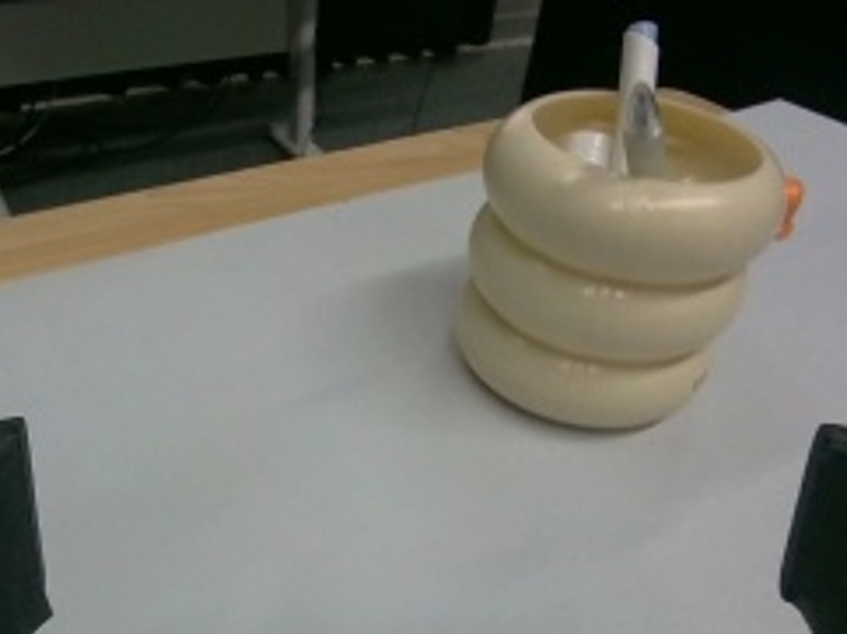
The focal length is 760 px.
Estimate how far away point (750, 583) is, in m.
0.24
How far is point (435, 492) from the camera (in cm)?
26.5
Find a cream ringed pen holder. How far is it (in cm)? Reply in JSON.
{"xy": [610, 253], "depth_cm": 23.9}
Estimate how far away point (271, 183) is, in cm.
47.8
